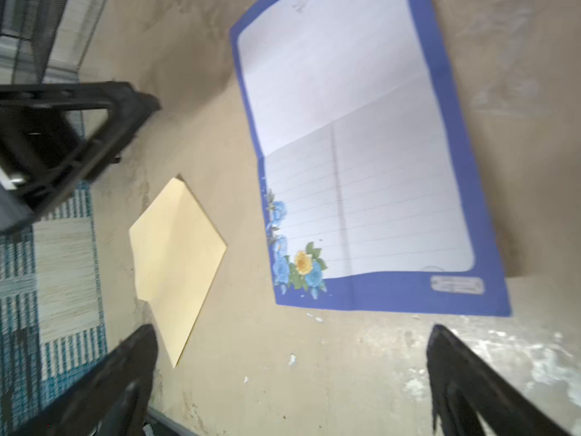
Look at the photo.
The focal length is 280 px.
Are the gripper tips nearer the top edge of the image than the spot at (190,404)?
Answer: yes
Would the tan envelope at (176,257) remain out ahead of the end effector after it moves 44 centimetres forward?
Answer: no
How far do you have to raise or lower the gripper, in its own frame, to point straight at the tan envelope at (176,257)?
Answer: down: 16.9 centimetres
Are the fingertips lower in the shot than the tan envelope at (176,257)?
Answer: yes
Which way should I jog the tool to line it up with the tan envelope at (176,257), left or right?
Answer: left
